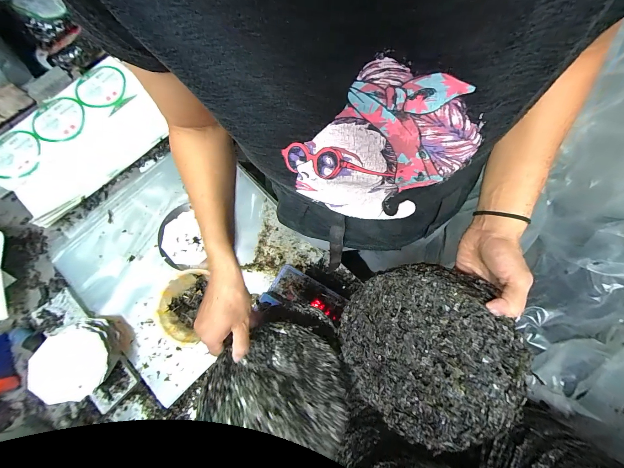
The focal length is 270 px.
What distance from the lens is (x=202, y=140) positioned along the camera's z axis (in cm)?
36.1

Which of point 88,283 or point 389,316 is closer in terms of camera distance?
point 389,316

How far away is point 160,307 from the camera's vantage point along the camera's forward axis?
668 millimetres

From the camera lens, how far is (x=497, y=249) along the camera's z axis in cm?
29.9

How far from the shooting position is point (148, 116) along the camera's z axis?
102.1 cm

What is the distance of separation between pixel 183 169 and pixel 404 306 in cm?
34.3

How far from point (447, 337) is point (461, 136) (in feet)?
0.714

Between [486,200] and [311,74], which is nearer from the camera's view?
[311,74]

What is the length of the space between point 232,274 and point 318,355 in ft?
0.603

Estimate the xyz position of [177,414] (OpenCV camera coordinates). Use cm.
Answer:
(-33.5, 45.1, 66.6)

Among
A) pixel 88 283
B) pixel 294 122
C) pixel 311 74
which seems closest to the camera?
pixel 311 74

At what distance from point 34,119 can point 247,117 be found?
3.576 ft

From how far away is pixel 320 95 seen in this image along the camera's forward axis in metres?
0.183

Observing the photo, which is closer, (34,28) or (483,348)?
(483,348)

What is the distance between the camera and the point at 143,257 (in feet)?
2.580

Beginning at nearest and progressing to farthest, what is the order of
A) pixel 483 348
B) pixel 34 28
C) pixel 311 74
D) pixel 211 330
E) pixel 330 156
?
pixel 311 74
pixel 330 156
pixel 483 348
pixel 211 330
pixel 34 28

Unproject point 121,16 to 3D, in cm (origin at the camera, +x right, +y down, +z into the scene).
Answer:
(-11.7, -13.4, 16.4)

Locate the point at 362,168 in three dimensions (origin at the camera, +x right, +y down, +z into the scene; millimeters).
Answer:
(44, -57, 231)

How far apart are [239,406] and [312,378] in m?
0.105

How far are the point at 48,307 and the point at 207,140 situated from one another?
2.440 ft

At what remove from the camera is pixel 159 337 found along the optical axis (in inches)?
27.40

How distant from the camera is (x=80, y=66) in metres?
0.899

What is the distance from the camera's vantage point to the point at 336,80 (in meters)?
0.175
